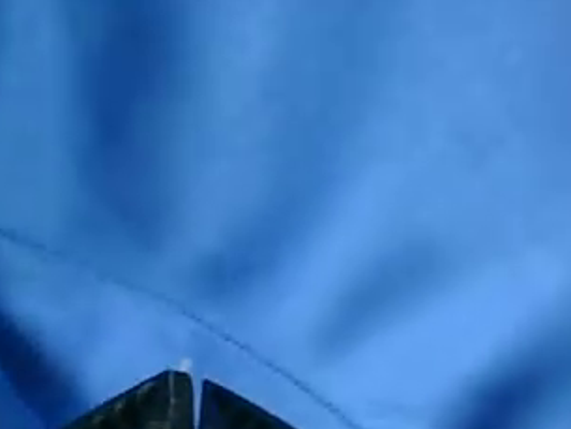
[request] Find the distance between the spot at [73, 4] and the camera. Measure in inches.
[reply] 5.7
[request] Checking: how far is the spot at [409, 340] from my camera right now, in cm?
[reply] 16.8
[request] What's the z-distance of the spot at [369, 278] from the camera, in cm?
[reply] 16.4
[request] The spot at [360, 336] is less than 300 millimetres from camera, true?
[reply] yes
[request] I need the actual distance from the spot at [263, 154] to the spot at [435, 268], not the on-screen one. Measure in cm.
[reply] 4.1
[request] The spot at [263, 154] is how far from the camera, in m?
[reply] 0.156
